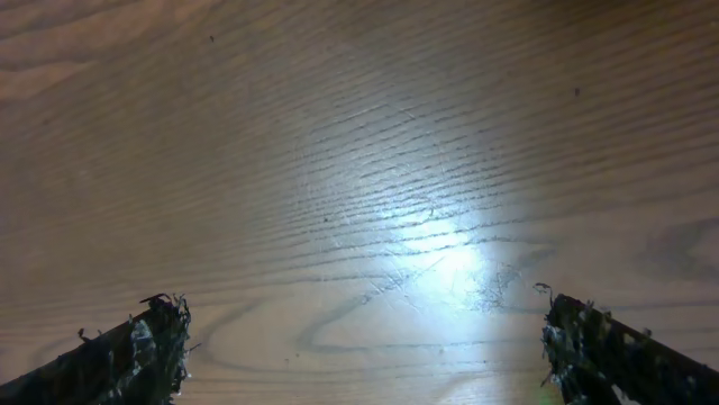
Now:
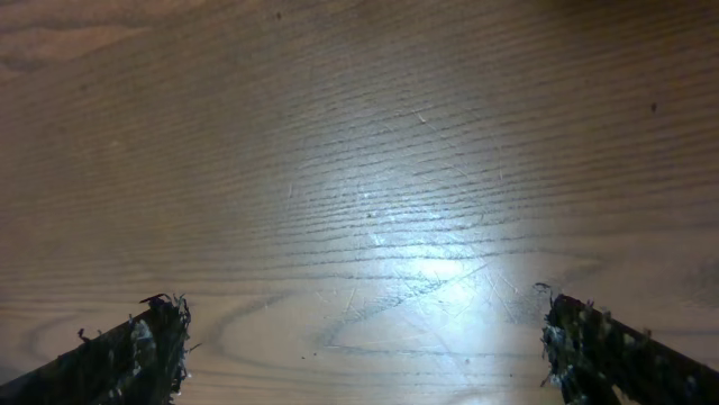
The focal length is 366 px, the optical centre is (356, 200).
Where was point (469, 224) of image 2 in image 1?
[420, 220]
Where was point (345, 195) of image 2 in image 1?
[300, 202]
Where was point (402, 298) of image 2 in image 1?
[370, 296]
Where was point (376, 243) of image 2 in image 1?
[337, 245]
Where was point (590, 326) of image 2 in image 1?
on the gripper
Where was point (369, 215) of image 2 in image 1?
[325, 219]
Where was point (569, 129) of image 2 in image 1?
[500, 121]
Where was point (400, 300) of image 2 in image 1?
[368, 298]
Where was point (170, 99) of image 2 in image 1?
[126, 126]
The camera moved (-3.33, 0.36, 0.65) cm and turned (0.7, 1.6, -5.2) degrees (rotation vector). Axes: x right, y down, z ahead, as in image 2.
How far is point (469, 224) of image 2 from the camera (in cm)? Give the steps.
In image 1: (420, 220)
Lens distortion: small
With the camera's turn undone = (420, 220) rotated by (-0.7, -1.6, 5.2) degrees = (407, 230)
Shift in x = 407 - 469 = -62 px
Pixels from centre = 407 - 356 = 51 px
Depth = (focal length × move right - pixels from centre × move ahead) / shift = (366 × (-3.33) - 51 × 0.65) / (-62) = (-1218.78 - 33.15) / (-62) = -1251.93 / (-62) = 20.2 cm
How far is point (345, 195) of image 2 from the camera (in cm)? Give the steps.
In image 1: (300, 202)
Lens distortion: small
With the camera's turn undone = (300, 202) rotated by (-0.7, -1.6, 5.2) degrees = (289, 201)
Shift in x = 289 - 345 = -56 px
Pixels from centre = 289 - 356 = -67 px
Depth = (focal length × move right - pixels from centre × move ahead) / shift = (366 × (-3.33) - (-67) × 0.65) / (-56) = (-1218.78 - (-43.55)) / (-56) = -1175.23 / (-56) = 21.0 cm
